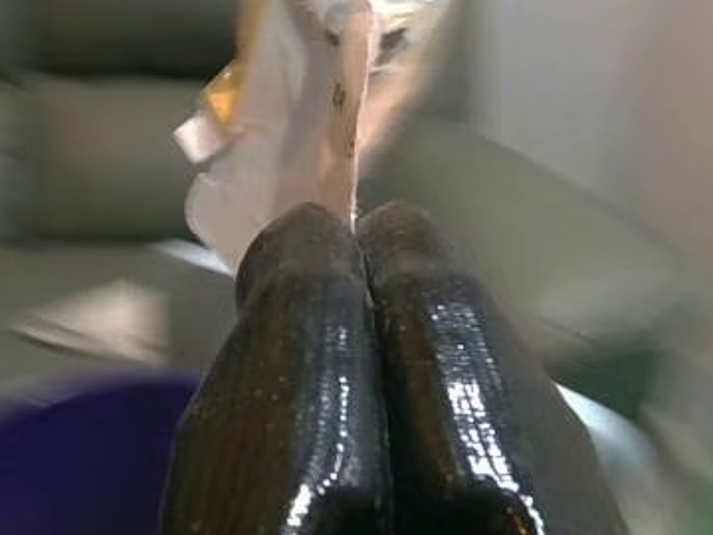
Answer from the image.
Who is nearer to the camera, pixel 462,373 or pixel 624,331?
pixel 462,373
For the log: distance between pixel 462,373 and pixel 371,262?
approx. 2 cm
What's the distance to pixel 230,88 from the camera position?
approx. 18 cm
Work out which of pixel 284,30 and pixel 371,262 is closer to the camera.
pixel 371,262
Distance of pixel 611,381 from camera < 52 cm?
no
